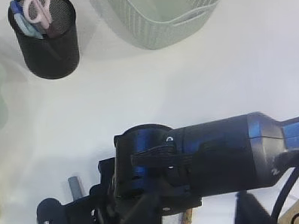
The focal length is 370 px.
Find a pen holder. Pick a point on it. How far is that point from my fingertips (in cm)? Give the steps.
Where the fingertips would meet: pixel (199, 219), depth: about 12.0 cm
Pen holder: pixel (45, 37), depth: about 51.0 cm
Ahead = object depth - fingertip depth = 51.0 - 12.0 = 39.0 cm
Right of the fingertips: about -20.3 cm
Down from the fingertips: about -14.7 cm
Distance = sqrt(ahead^2 + right^2 + down^2) = sqrt(39.0^2 + (-20.3)^2 + (-14.7)^2) = 46.4 cm
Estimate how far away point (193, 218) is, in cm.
53.0
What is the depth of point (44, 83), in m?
0.56
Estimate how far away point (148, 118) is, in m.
0.58
